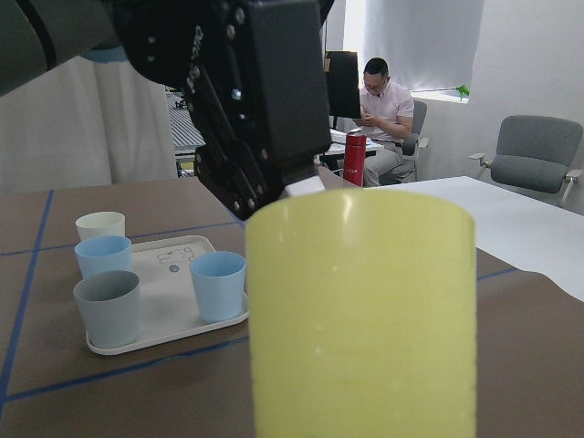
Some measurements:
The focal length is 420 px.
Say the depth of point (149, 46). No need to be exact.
8 in.
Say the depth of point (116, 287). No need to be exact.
22 in.
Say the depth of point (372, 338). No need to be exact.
5 in.
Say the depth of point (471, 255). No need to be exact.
5 in.
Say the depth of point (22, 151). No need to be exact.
62 in.
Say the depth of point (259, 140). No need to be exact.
7 in.
